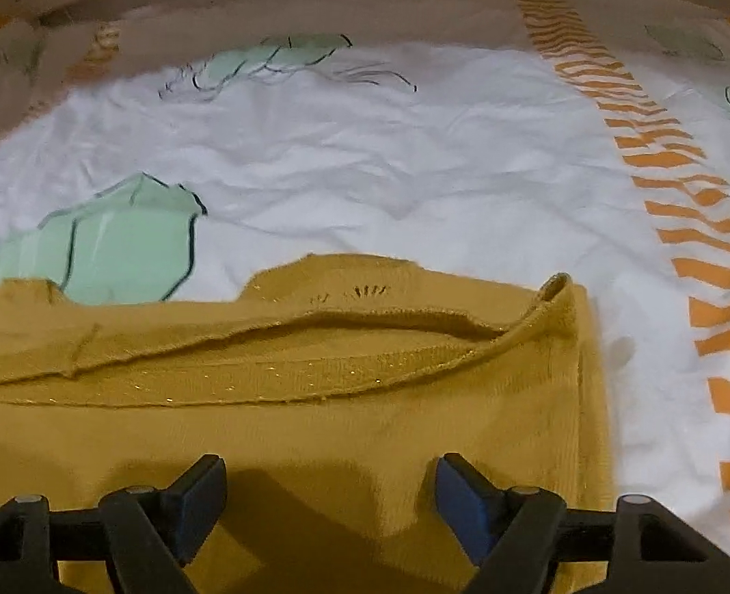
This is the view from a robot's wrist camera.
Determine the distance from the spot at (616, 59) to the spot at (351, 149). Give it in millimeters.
397 mm
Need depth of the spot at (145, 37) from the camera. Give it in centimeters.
79.4 cm
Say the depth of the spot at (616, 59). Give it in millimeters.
505 mm
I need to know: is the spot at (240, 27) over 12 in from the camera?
yep
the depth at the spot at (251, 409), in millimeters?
164 mm
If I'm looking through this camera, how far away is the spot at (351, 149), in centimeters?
33.5 cm
